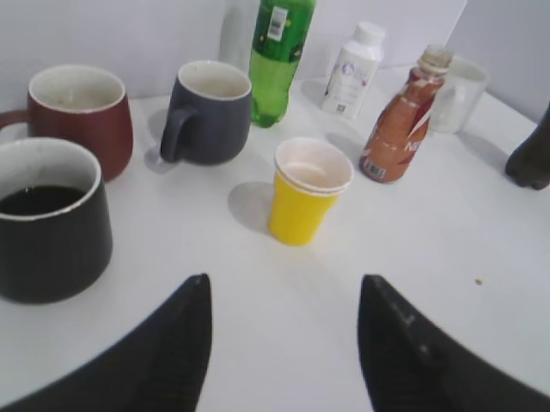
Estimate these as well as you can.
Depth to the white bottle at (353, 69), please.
Roughly 56.2 cm from the viewpoint.

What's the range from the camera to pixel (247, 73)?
It's roughly 60.4 cm from the lens.

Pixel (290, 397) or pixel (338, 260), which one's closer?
Pixel (290, 397) is closest.

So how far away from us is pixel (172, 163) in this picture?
Its depth is about 44.5 cm.

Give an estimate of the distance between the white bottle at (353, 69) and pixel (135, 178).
Around 31.8 cm.

